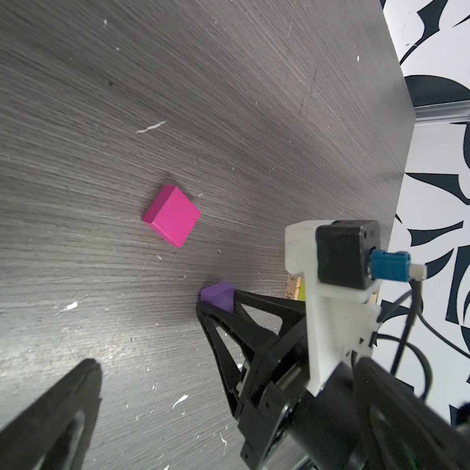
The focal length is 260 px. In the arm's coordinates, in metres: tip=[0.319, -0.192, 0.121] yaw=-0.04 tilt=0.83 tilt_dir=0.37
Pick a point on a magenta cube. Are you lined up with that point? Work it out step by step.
Magenta cube: at (171, 216)
Where the gripper would land if lowered vertically: (104, 289)
Error right in the picture ~ 0.041 m
Error up in the picture ~ 0.042 m
Picture right, in the arm's axes = (cos(yaw), sin(yaw)) = (cos(-0.04), sin(-0.04)) = (0.999, -0.040)
Picture up, in the arm's axes = (-sin(yaw), cos(yaw)) = (0.040, 0.999)
Move = error right * picture right + error up * picture up = 0.041 * (0.999, -0.040) + 0.042 * (0.040, 0.999) = (0.043, 0.040) m
New position = tip + move = (0.319, -0.192) + (0.043, 0.040) = (0.362, -0.152) m
Length of the move = sqrt(0.043**2 + 0.040**2) = 0.059 m
Lined up (within 0.02 m)? 0.059 >= 0.02, so no
